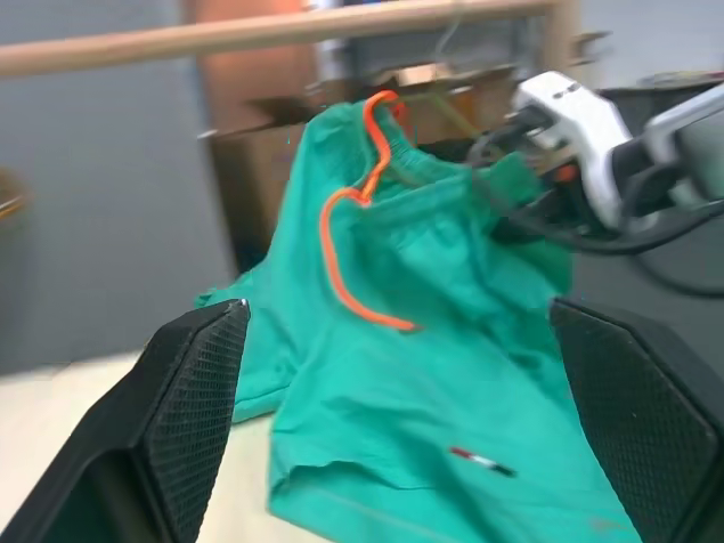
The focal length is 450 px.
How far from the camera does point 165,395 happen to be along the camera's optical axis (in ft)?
0.210

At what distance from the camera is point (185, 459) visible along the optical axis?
0.068m

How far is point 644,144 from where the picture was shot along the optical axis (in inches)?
10.21

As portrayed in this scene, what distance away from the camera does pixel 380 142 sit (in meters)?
0.336

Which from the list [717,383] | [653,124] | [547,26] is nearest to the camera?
[717,383]

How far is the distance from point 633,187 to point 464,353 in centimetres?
15.3

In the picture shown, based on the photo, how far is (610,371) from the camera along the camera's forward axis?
0.079 m

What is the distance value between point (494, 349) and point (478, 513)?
119 mm

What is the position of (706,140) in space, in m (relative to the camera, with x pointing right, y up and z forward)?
(0.187, 0.071, 0.243)

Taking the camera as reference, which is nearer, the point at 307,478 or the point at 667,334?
the point at 667,334

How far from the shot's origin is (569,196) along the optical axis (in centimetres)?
28.3

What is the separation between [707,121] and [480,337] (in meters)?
0.188

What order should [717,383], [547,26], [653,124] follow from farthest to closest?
[547,26] > [653,124] > [717,383]

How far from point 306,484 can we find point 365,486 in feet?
0.123

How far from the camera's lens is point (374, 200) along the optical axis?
13.15 inches

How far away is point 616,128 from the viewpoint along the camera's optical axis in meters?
0.282

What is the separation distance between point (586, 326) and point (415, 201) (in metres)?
0.220

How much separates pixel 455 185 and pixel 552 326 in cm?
20.6

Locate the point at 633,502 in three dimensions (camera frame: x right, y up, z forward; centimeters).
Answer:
(4.5, -3.8, 7.4)

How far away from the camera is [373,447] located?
0.945ft

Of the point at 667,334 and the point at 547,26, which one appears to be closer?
the point at 667,334

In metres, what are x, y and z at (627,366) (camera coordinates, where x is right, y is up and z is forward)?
(0.044, -0.016, 0.074)

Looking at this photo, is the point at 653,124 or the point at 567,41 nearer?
the point at 653,124
